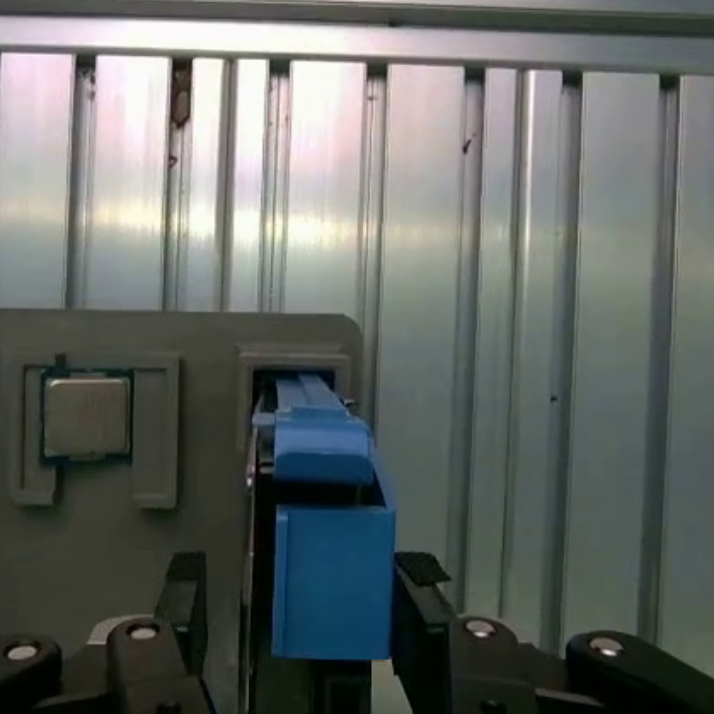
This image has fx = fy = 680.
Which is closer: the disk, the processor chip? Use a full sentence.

Checking the disk against the processor chip, the one with less depth is the disk.

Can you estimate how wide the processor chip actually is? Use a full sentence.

The breadth of the processor chip is about 3 cm.

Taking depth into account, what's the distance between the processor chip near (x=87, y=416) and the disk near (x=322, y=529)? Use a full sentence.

Taking depth into account, the processor chip and the disk are 16 cm apart.

